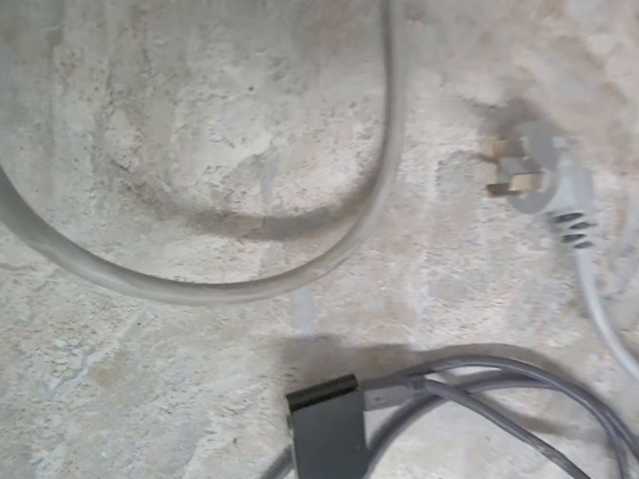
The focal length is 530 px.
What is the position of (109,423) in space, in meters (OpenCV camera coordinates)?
(-0.072, 0.062, 0.213)

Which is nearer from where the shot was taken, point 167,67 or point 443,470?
point 167,67

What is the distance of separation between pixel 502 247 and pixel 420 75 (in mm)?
77

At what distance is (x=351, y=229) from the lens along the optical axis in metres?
0.203

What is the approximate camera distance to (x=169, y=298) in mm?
207

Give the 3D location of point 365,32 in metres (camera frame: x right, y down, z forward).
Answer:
(0.019, -0.076, 0.211)

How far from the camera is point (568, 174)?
0.634ft

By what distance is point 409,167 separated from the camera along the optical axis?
21.6 centimetres

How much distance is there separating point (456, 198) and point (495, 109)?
40mm

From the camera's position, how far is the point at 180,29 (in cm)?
20.5

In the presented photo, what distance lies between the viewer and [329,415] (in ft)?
0.655

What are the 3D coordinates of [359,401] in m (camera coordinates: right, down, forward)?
(0.017, 0.058, 0.201)

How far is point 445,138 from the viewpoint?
0.710 feet

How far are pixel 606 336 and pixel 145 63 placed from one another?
211mm

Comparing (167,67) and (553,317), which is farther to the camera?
(553,317)

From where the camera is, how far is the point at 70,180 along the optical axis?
0.206 metres

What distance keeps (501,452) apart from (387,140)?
0.140 metres

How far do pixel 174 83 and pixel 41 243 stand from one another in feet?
0.219

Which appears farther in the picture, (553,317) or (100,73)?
(553,317)

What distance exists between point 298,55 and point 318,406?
0.124 m

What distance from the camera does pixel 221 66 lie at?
20.8 centimetres
